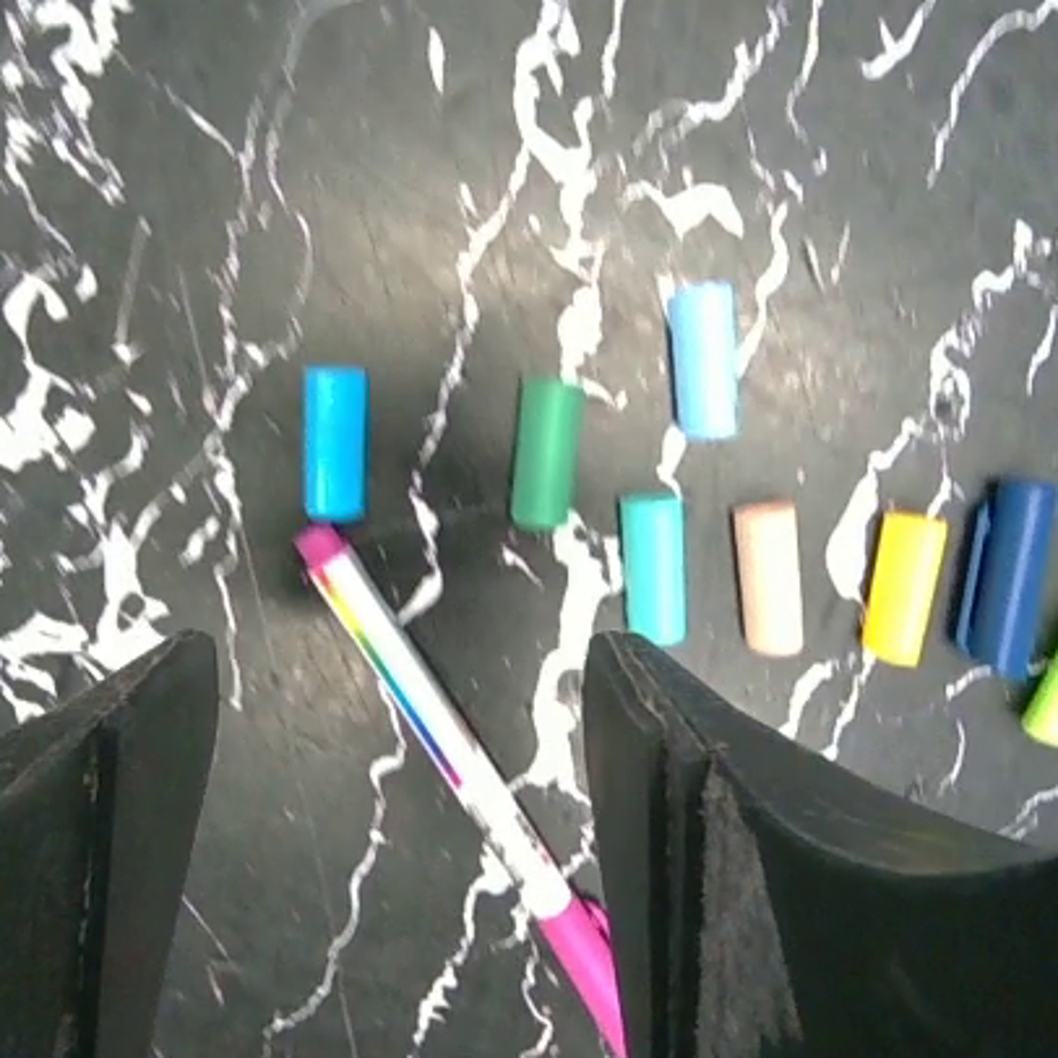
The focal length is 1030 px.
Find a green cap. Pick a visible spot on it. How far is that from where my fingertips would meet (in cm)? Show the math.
Where the fingertips would meet: pixel (399, 649), depth ≈ 14.9 cm
Green cap: pixel (548, 420), depth ≈ 20.8 cm
Forward = object depth − fingertip depth = 20.8 − 14.9 = 5.9 cm
Right of the fingertips ≈ 2.7 cm
Down from the fingertips ≈ -3.9 cm
Total distance = √(forward² + right² + down²) = √(5.9² + 2.7² + (-3.9)²) = 7.6 cm
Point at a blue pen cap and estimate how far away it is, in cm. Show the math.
Location: (334, 386)
Edge pixels: (334, 366), (334, 522)
Size in pixels = 522 − 366 = 156 px
Actual size ≈ 3.2 cm
Distance = focal length × actual size ÷ size in pixels = 1030 × 3.2 ÷ 156 = 21.1 cm
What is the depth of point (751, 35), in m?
0.204
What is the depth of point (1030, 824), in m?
0.232
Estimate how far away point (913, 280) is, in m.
0.212
